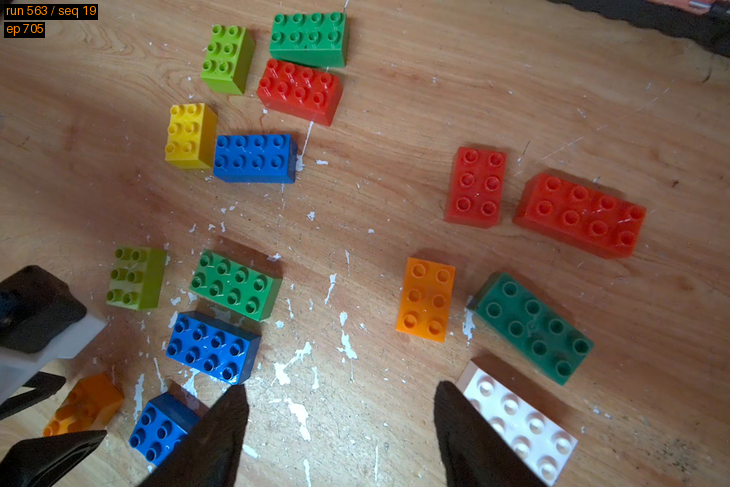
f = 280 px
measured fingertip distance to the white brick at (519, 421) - 138 mm.
